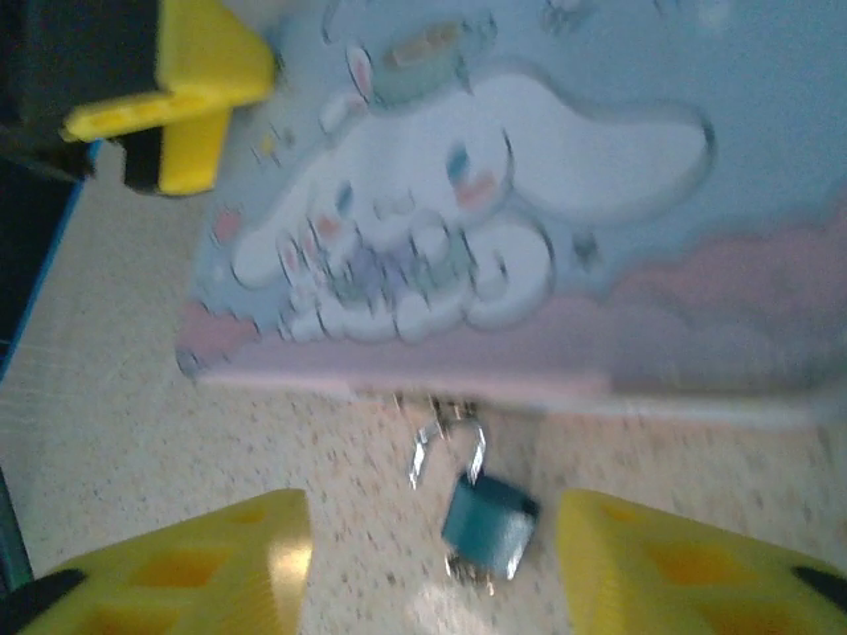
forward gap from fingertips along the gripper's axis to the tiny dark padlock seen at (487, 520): 0.04 m
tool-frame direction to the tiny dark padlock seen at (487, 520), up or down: down
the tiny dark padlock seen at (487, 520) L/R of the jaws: right
